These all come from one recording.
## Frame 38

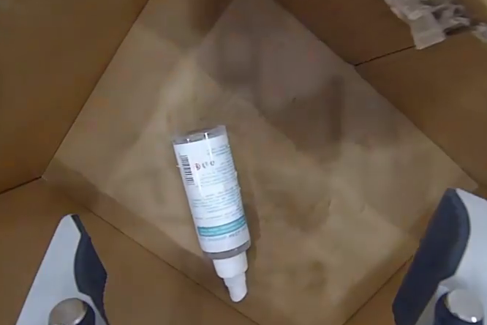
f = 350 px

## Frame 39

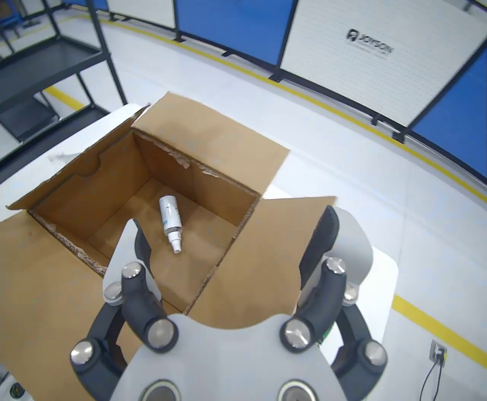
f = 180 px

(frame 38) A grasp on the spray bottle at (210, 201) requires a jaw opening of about 39 millimetres.
